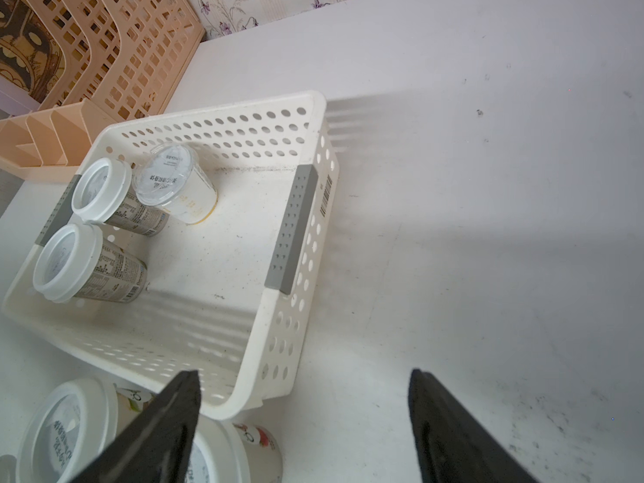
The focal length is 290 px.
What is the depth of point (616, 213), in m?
0.186
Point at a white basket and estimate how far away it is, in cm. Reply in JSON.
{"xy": [210, 321], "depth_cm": 27.3}
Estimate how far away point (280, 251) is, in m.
0.183
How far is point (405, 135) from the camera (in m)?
0.275
